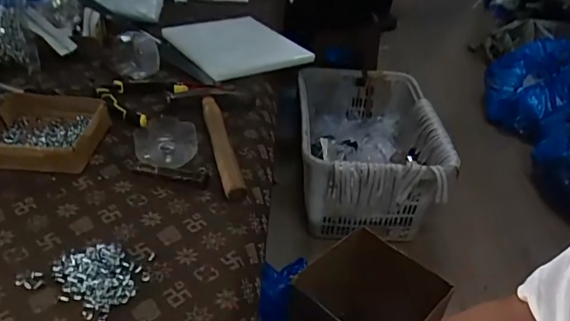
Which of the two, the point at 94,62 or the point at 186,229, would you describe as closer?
the point at 186,229

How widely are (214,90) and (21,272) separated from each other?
37.1 cm

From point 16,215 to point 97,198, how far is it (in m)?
0.080

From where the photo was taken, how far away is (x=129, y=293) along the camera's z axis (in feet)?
1.381

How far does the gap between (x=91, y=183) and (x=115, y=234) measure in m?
0.088

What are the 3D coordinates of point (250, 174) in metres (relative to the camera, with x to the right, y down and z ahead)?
(-0.042, 0.018, 0.579)

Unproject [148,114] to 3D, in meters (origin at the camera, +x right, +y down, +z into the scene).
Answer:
(-0.190, -0.064, 0.651)

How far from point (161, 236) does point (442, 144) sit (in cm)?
113.8

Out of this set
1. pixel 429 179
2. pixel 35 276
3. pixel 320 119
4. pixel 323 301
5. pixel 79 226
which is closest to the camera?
pixel 35 276

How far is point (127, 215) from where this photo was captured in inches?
19.80

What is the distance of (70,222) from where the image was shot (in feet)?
1.596

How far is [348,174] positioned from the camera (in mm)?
1327

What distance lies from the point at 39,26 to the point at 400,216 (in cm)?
110.6

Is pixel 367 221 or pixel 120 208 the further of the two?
pixel 367 221

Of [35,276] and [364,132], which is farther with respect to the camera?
[364,132]

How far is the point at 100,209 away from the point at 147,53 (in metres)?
0.321

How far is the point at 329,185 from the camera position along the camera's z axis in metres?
1.355

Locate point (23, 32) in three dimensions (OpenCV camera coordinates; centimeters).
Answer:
(-40.4, -19.8, 72.1)

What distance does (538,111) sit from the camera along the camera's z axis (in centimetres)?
198.3

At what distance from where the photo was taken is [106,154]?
579mm

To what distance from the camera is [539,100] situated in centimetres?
201.1

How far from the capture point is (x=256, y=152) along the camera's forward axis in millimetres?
626

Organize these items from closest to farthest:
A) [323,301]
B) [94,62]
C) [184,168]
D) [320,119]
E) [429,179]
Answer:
[184,168]
[94,62]
[323,301]
[429,179]
[320,119]
